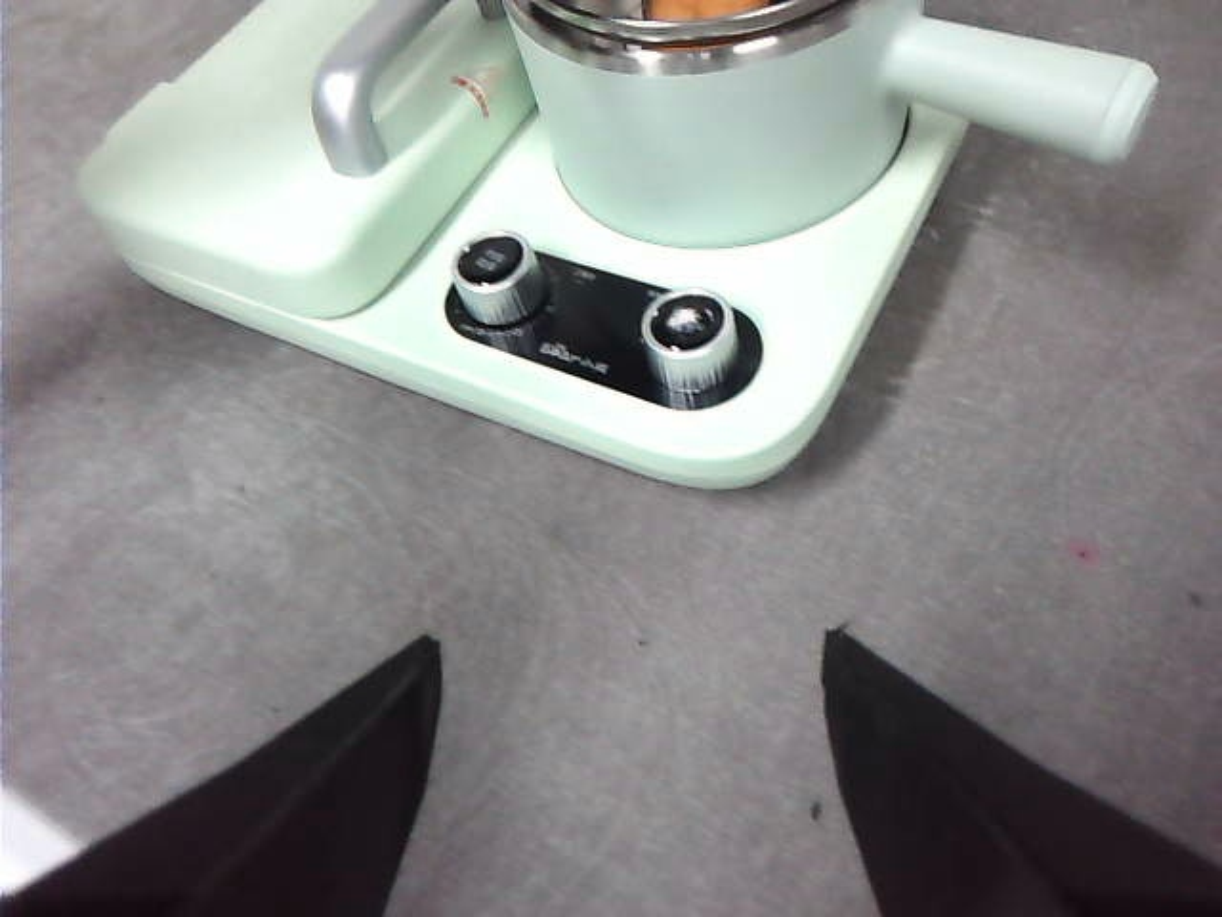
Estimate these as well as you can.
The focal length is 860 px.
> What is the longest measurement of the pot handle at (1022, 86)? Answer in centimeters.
around 8.3 centimeters
